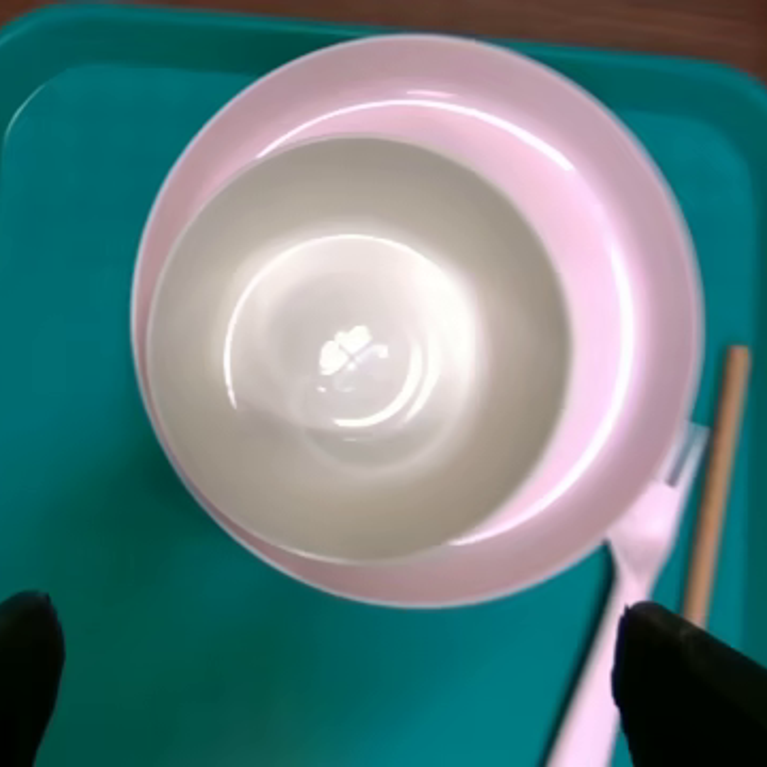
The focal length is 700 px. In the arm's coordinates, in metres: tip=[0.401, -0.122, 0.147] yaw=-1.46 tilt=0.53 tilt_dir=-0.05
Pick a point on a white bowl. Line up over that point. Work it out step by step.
White bowl: at (361, 339)
Where the gripper would land: (296, 512)
Error right in the image ≈ 0.021 m
Error up in the image ≈ 0.059 m
Image right, in the arm's axes = (cos(yaw), sin(yaw)) = (cos(-1.46), sin(-1.46)) = (0.111, -0.994)
Image up, in the arm's axes = (-sin(yaw), cos(yaw)) = (0.994, 0.111)
Move = error right × image right + error up × image up = 0.021 × (0.111, -0.994) + 0.059 × (0.994, 0.111) = (0.061, -0.014) m
New position = tip + move = (0.401, -0.122) + (0.061, -0.014) = (0.462, -0.136) m
Distance to move = √(0.061² + (-0.014)²) = 0.063 m
Lined up before the move (within 0.02 m)? 0.063 ≥ 0.02, so no
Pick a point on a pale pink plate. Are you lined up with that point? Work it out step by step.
Pale pink plate: at (450, 94)
Where the gripper would land: (296, 512)
Error right in the image ≈ 0.050 m
Error up in the image ≈ 0.144 m
Image right, in the arm's axes = (cos(yaw), sin(yaw)) = (cos(-1.46), sin(-1.46)) = (0.111, -0.994)
Image up, in the arm's axes = (-sin(yaw), cos(yaw)) = (0.994, 0.111)
Move = error right × image right + error up × image up = 0.050 × (0.111, -0.994) + 0.144 × (0.994, 0.111) = (0.149, -0.034) m
New position = tip + move = (0.401, -0.122) + (0.149, -0.034) = (0.550, -0.156) m
Distance to move = √(0.149² + (-0.034)²) = 0.153 m
Lined up (within 0.02 m)? 0.153 ≥ 0.02, so no
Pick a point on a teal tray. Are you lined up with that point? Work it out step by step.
Teal tray: at (233, 670)
Where the gripper would land: (296, 512)
Error right in the image ≈ -0.020 m
Error up in the image ≈ -0.054 m
Image right, in the arm's axes = (cos(yaw), sin(yaw)) = (cos(-1.46), sin(-1.46)) = (0.111, -0.994)
Image up, in the arm's axes = (-sin(yaw), cos(yaw)) = (0.994, 0.111)
Move = error right × image right + error up × image up = -0.020 × (0.111, -0.994) + (-0.054) × (0.994, 0.111) = (-0.056, 0.014) m
New position = tip + move = (0.401, -0.122) + (-0.056, 0.014) = (0.345, -0.108) m
Distance to move = √((-0.056)² + 0.014²) = 0.058 m
Lined up (within 0.02 m)? 0.058 ≥ 0.02, so no
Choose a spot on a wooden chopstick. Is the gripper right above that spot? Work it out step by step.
Wooden chopstick: at (738, 354)
Where the gripper would land: (296, 512)
Error right in the image ≈ 0.157 m
Error up in the image ≈ 0.057 m
Image right, in the arm's axes = (cos(yaw), sin(yaw)) = (cos(-1.46), sin(-1.46)) = (0.111, -0.994)
Image up, in the arm's axes = (-sin(yaw), cos(yaw)) = (0.994, 0.111)
Move = error right × image right + error up × image up = 0.157 × (0.111, -0.994) + 0.057 × (0.994, 0.111) = (0.074, -0.150) m
New position = tip + move = (0.401, -0.122) + (0.074, -0.150) = (0.475, -0.272) m
Distance to move = √(0.074² + (-0.150)²) = 0.167 m
Lined up (within 0.02 m)? 0.167 ≥ 0.02, so no
